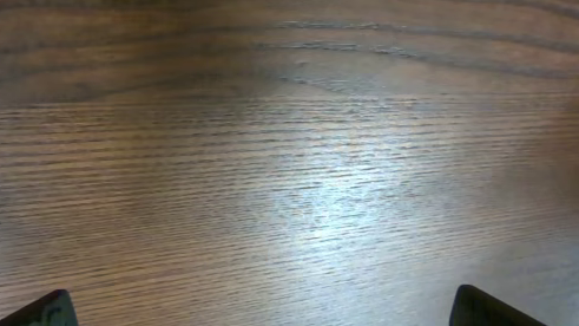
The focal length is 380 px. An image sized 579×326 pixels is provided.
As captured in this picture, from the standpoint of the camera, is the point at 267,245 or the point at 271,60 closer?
the point at 271,60

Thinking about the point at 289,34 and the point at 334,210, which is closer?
the point at 289,34

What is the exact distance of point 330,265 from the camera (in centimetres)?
15.5

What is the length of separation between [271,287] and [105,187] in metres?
0.07

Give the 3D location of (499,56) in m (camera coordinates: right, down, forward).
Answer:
(0.073, -0.037, 0.138)

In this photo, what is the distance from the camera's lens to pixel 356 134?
0.427 feet

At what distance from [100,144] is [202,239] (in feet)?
0.15

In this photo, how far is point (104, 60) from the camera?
0.09m

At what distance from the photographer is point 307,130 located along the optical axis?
12.2cm

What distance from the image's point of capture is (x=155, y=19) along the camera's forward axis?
0.301ft

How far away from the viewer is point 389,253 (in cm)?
16.6

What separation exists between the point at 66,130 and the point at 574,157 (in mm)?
209

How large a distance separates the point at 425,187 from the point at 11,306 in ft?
0.49

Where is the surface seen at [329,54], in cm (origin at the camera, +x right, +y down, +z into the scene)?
(1.1, -3.1, 11.3)

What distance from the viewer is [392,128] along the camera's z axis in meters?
0.14

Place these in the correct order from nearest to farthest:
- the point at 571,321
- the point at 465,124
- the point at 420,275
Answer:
1. the point at 465,124
2. the point at 420,275
3. the point at 571,321

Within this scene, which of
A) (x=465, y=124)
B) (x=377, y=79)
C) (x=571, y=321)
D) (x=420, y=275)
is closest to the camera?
(x=377, y=79)

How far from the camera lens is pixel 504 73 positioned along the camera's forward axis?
143 millimetres

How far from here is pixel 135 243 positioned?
11.7 centimetres

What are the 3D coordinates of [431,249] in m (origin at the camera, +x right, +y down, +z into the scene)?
(0.064, 0.039, 0.176)

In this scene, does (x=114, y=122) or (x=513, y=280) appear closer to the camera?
(x=114, y=122)

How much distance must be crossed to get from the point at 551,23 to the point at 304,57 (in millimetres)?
94

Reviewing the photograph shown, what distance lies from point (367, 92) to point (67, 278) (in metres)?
0.11
